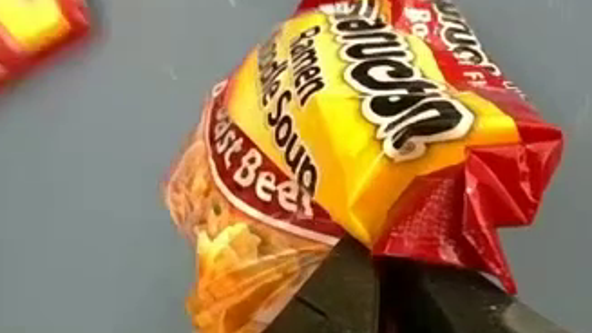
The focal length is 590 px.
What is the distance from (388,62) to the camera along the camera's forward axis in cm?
10.9

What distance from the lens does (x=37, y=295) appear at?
290mm

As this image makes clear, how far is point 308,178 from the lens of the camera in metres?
0.10

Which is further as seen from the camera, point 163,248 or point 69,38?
point 69,38

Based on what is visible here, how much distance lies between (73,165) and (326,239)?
23.8cm

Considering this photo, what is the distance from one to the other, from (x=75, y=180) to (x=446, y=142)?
25.2 centimetres

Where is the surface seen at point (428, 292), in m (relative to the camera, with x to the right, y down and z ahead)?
(0.018, 0.017, 0.079)

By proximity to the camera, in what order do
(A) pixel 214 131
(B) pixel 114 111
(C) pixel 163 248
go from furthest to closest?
(B) pixel 114 111 > (C) pixel 163 248 > (A) pixel 214 131

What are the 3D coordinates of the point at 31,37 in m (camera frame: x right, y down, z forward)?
(-0.139, -0.069, 0.322)

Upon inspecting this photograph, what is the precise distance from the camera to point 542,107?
0.20 m

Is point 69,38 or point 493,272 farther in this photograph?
point 69,38

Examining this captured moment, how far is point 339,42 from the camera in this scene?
4.65 inches

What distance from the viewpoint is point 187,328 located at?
245 mm

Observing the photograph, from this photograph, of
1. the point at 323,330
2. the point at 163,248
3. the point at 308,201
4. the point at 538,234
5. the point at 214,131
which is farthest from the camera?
the point at 163,248

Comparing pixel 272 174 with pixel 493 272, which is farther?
pixel 272 174

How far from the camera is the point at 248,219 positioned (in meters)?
0.12

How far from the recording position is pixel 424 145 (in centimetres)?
9.0

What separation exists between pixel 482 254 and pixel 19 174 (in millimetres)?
298

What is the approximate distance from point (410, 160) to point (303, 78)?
3.3 cm

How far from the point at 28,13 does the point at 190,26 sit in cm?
9.2

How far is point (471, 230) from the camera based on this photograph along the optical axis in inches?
3.28

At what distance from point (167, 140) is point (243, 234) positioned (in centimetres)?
17.7

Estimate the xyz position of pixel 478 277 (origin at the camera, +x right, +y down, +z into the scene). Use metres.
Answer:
(0.026, 0.016, 0.081)
